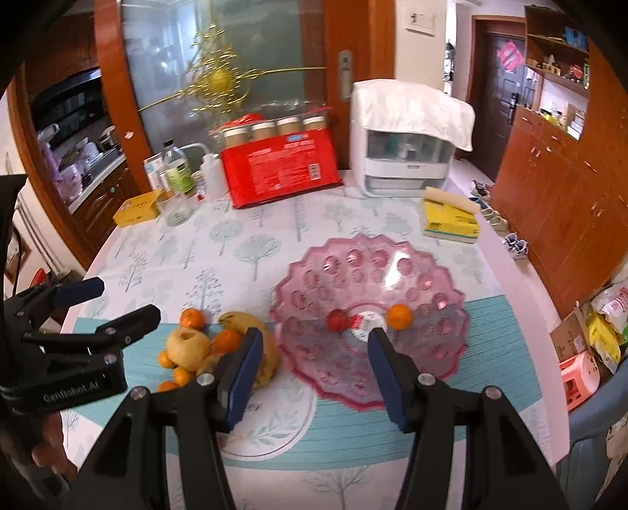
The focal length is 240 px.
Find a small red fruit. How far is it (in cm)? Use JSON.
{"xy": [336, 321], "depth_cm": 34.1}
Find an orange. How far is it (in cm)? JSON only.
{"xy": [400, 316], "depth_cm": 32.8}
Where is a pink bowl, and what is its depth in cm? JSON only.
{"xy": [363, 275], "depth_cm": 39.9}
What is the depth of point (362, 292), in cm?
39.4
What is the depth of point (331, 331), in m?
0.35
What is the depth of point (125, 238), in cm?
55.4
